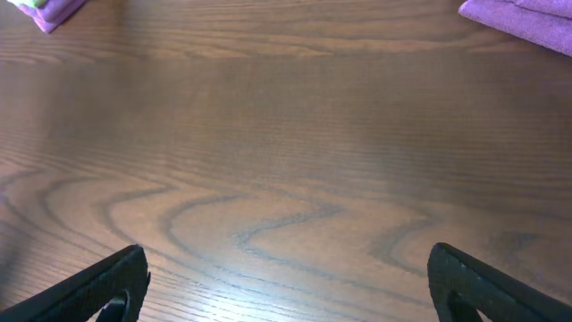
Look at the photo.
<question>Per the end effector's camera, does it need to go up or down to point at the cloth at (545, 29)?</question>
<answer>up</answer>
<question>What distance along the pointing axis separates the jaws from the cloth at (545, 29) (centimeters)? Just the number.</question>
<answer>22.0</answer>
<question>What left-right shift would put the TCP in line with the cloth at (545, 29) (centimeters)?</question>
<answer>right 23.9</answer>
